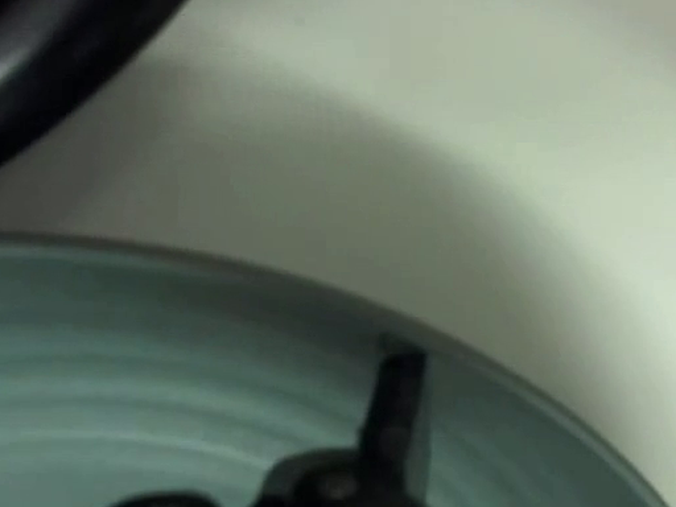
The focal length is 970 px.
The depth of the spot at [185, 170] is 16.1 centimetres.
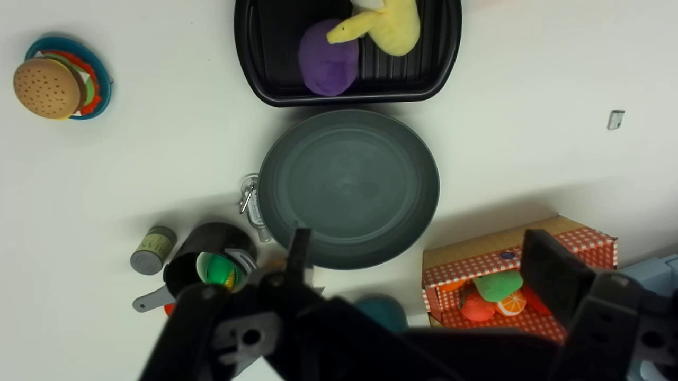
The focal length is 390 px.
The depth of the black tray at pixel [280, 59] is 47.7 centimetres.
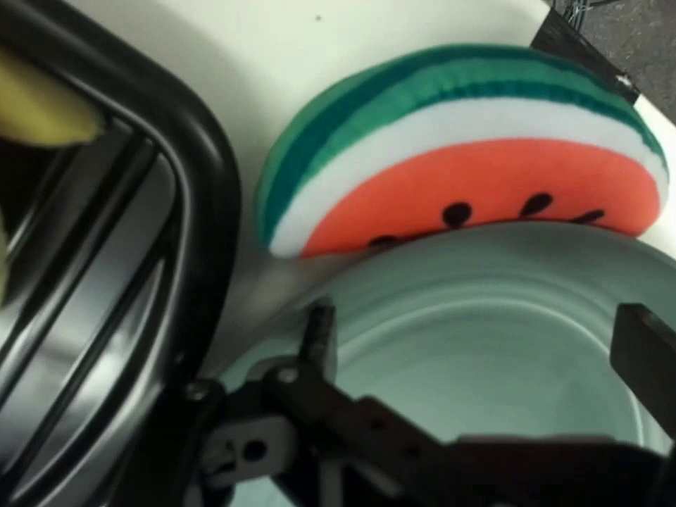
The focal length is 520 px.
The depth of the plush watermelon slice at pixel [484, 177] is 14.9 centimetres.
